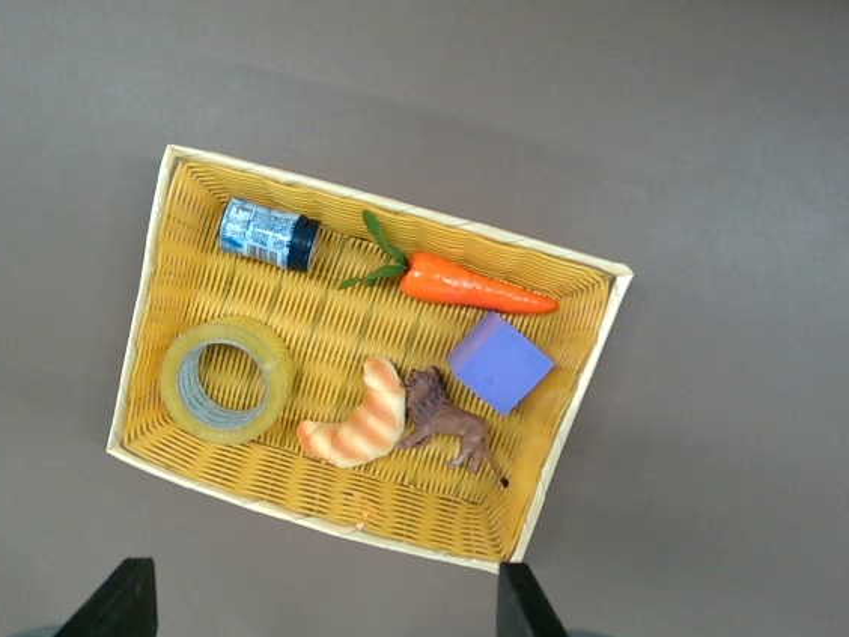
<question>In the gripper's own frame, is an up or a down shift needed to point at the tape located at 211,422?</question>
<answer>down</answer>
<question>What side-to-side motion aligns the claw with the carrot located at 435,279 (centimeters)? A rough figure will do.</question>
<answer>right 7</answer>
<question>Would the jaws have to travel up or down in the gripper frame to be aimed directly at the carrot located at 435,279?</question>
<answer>up</answer>
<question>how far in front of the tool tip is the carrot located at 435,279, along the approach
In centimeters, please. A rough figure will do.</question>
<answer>35</answer>
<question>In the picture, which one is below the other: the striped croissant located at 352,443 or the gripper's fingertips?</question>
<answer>the gripper's fingertips</answer>
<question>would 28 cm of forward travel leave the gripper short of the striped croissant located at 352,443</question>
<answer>yes</answer>
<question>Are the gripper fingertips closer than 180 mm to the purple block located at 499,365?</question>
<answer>no</answer>
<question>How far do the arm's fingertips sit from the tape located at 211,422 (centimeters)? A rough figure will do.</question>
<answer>39</answer>
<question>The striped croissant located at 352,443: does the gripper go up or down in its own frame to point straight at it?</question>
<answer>down</answer>
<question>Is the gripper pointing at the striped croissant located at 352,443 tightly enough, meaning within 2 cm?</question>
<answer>no</answer>
